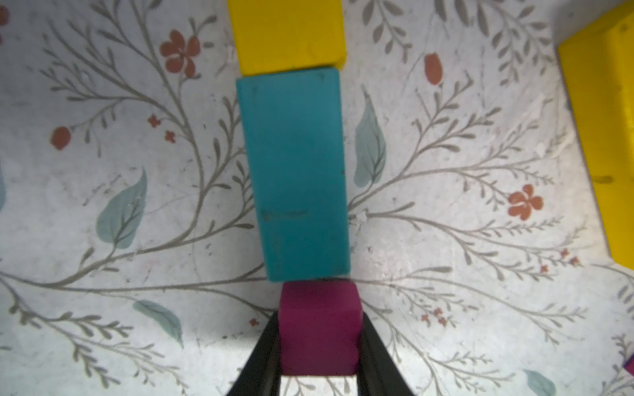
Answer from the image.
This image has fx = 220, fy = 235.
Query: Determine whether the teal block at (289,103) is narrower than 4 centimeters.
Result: yep
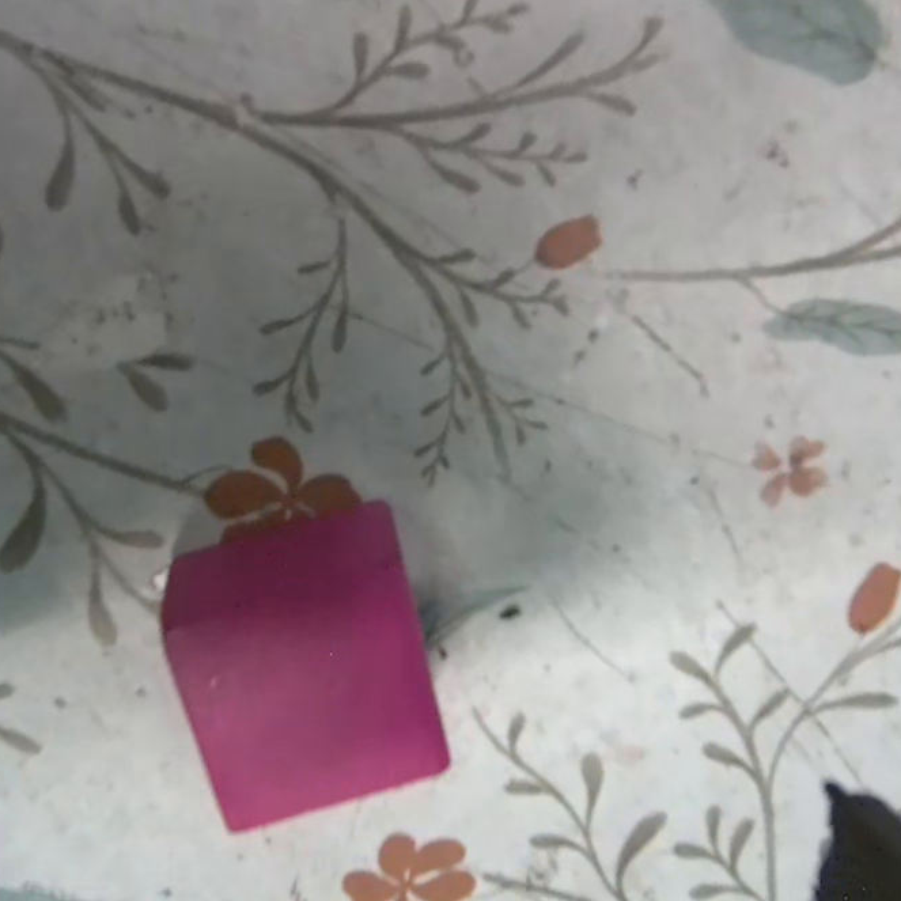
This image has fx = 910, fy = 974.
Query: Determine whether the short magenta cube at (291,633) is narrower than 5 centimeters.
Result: yep
